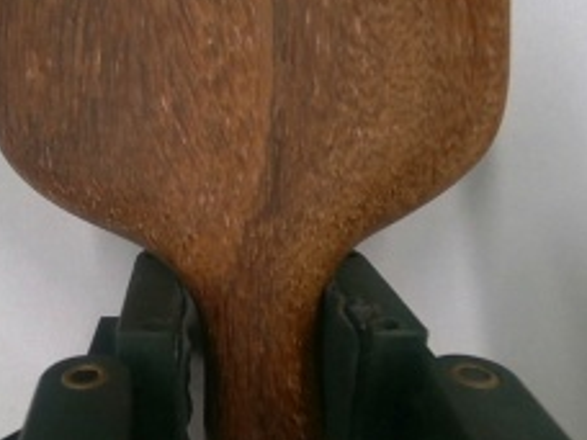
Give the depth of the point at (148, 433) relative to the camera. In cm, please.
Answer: Depth: 6.5 centimeters.
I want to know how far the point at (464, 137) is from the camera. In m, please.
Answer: About 0.078 meters.
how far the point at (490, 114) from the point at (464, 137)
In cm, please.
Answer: ~0.5 centimeters
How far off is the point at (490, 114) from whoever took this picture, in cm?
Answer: That's 7.9 centimeters.
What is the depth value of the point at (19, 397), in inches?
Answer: 4.0 inches or so.
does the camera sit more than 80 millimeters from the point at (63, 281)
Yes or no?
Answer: Yes
